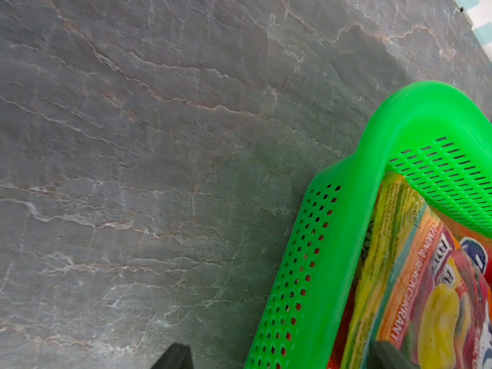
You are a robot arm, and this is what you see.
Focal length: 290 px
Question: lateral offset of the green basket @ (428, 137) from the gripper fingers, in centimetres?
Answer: 9.8 centimetres right

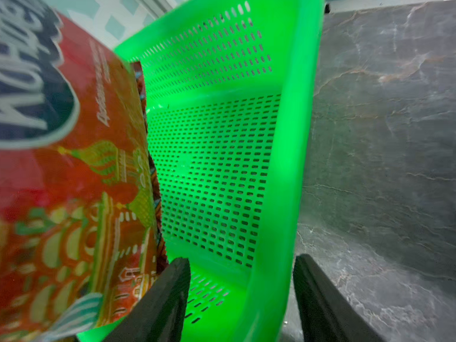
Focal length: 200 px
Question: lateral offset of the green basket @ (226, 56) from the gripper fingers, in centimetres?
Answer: 1.8 centimetres left

